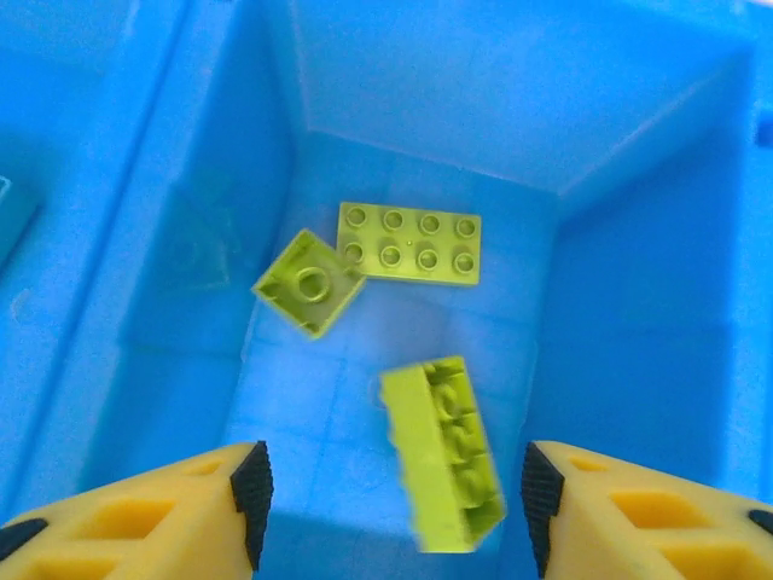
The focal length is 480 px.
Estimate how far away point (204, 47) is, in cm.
11.0
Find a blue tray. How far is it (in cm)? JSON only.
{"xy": [588, 126], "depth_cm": 17.2}
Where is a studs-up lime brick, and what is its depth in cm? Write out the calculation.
Pixel: (439, 435)
Edges: (420, 364), (468, 552)
Apparent span = sqrt((468 - 420)**2 + (552 - 364)**2) = 194 px
Real span ~ 6.2 cm
Depth = focal length * real span / apparent span = 480 * 6.2 / 194 = 15.3 cm
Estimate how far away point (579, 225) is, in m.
0.197
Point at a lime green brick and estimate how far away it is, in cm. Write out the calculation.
Pixel: (309, 284)
Edges: (277, 258), (343, 310)
Apparent span = sqrt((343 - 277)**2 + (310 - 258)**2) = 84 px
Real span ~ 3.3 cm
Depth = focal length * real span / apparent span = 480 * 3.3 / 84 = 18.9 cm
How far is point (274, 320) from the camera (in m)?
0.204
